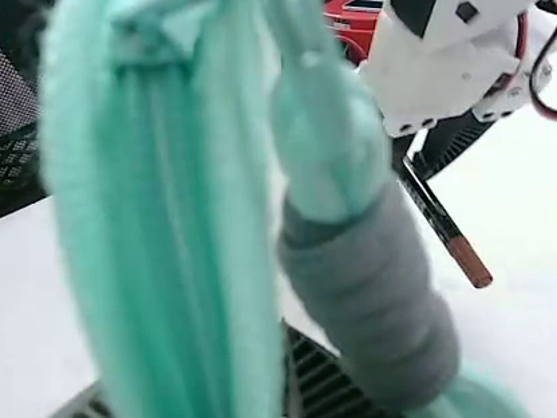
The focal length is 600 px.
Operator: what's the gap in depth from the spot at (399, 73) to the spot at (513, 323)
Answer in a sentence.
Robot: The depth of the spot at (513, 323) minus the depth of the spot at (399, 73) comes out to 5.5cm.
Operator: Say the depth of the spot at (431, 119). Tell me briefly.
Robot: Measured from the camera, the spot at (431, 119) is 26.2cm away.
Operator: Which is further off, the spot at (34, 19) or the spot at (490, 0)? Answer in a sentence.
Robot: Of the spot at (34, 19) and the spot at (490, 0), the more remote from the camera is the spot at (34, 19).
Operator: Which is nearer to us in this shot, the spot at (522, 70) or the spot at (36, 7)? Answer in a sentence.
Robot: Checking the spot at (522, 70) against the spot at (36, 7), the one with less depth is the spot at (522, 70).
